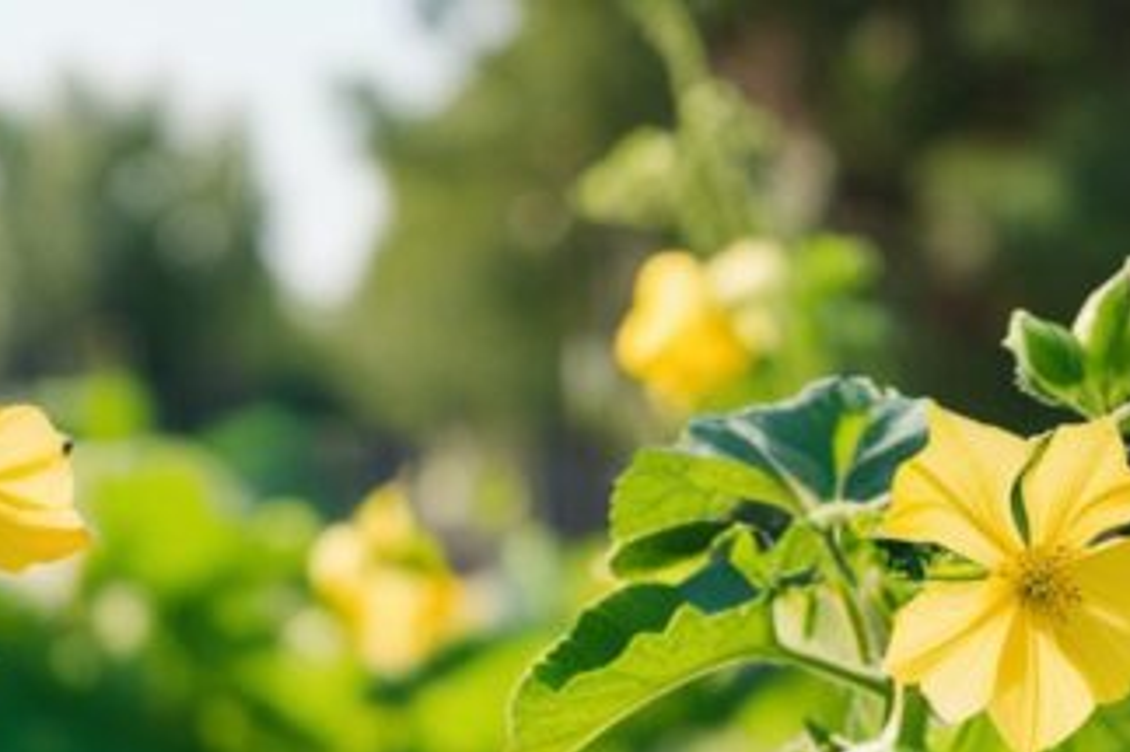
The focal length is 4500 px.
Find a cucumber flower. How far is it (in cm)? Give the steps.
Location: (1033, 578)
Endpoints: (998, 428), (1065, 739)
Apparent span = sqrt((1065 - 998)**2 + (739 - 428)**2) = 318 px
True span ~ 5.5 cm
Depth = focal length * true span / apparent span = 4500 * 5.5 / 318 = 77.8 cm
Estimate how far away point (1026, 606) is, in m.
0.786
